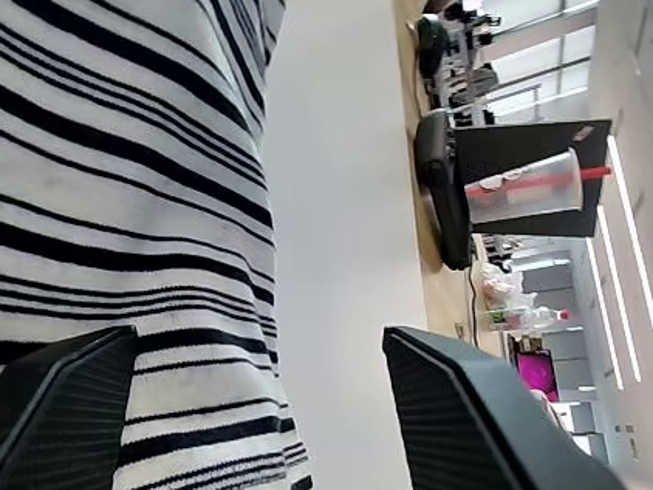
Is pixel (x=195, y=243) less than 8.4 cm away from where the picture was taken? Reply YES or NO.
NO
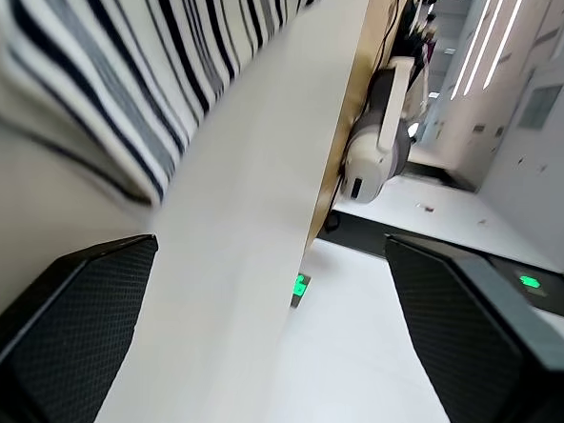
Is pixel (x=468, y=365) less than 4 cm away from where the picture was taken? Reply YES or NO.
NO
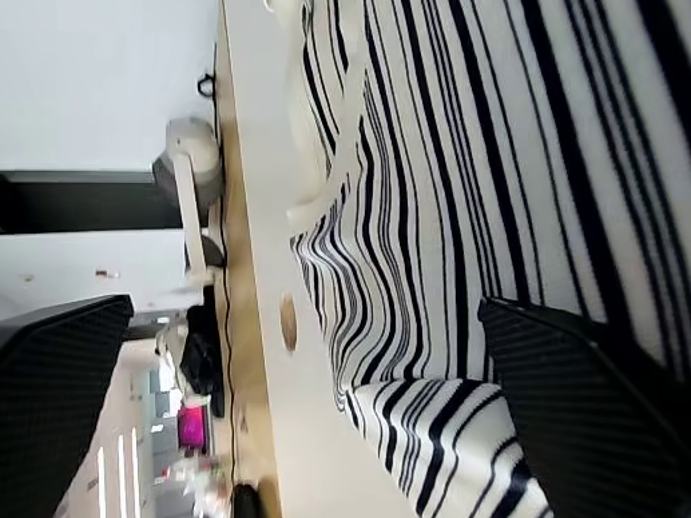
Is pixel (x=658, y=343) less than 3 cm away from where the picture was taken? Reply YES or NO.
NO
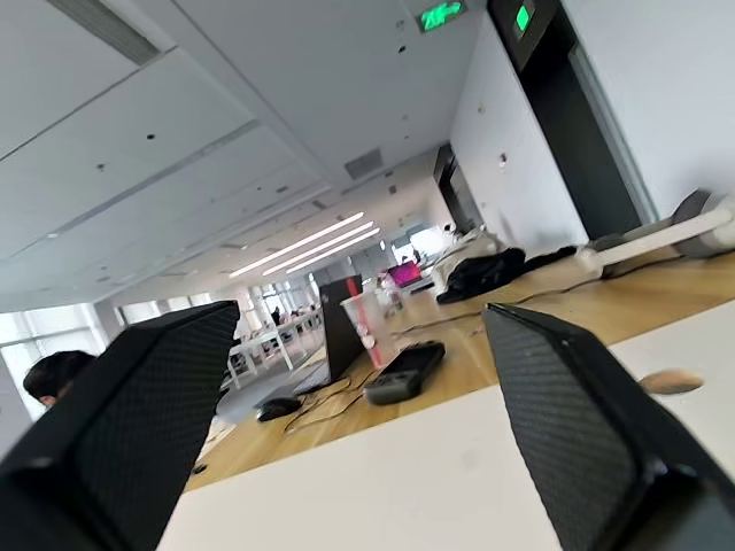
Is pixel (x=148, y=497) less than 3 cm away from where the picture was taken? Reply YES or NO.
NO
